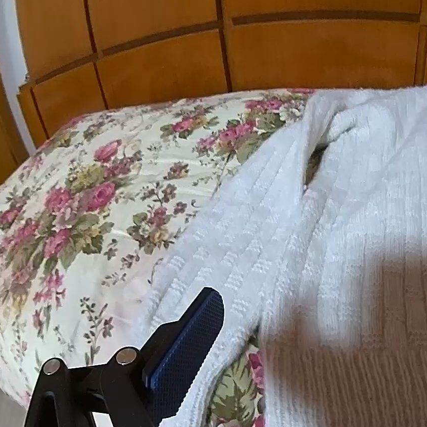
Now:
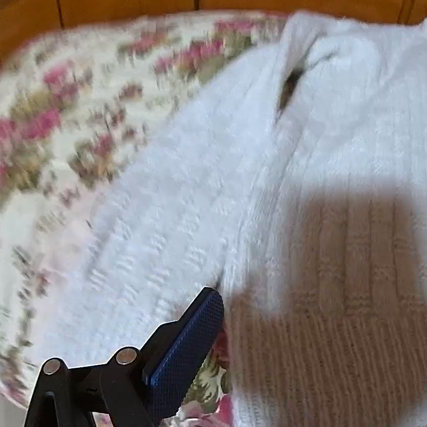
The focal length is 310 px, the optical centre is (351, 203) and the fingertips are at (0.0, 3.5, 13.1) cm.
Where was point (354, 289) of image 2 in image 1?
[369, 329]
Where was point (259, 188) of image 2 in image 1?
[290, 251]
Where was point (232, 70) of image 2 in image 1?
[264, 150]
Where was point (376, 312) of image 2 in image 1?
[387, 347]
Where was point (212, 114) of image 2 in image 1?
[250, 190]
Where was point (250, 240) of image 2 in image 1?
[283, 292]
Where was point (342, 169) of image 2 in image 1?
[360, 231]
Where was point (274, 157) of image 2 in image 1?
[302, 225]
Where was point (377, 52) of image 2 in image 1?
[392, 119]
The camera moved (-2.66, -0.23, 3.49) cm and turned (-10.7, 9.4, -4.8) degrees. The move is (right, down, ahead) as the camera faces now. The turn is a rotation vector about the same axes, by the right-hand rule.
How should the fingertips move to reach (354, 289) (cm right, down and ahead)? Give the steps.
Same point in image 1: (369, 329)
Lens distortion: small
With the camera's turn undone = (369, 329) rotated by (10.7, -9.4, 4.8) degrees = (311, 265)
Shift in x = 311 - 354 = -43 px
Pixels from centre = 311 - 351 = -40 px
Depth = (focal length * move right - pixels from centre * move ahead) / shift = (310 * (-2.66) - (-40) * 3.49) / (-43) = (-824.6 - (-139.6)) / (-43) = -685 / (-43) = 15.9 cm
Right of the camera = (x - centre x) * depth / focal length = (354 - 351) * 15.9 / 310 = 0.2 cm
Down from the camera = (y - centre y) * depth / focal length = (289 - 203) * 15.9 / 310 = 4.4 cm
Offset = (right, down, depth) - fingertips = (0.2, 4.4, 15.9) - (0.0, 3.5, 13.1) = (0.2, 0.9, 2.8) cm
Would the fingertips close on that exact spot? no
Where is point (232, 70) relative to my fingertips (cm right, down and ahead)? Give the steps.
Same point in image 1: (264, 150)
Lens distortion: too large to triangulate
Depth by eye ≈ 25.4 cm
Right of the camera ≈ -11.1 cm
Down from the camera ≈ -12.4 cm
Offset = (right, down, depth) - fingertips = (-11.1, -12.4, 25.4) - (0.0, 3.5, 13.1) = (-11.1, -15.9, 12.3) cm
Would the fingertips close on that exact spot? no
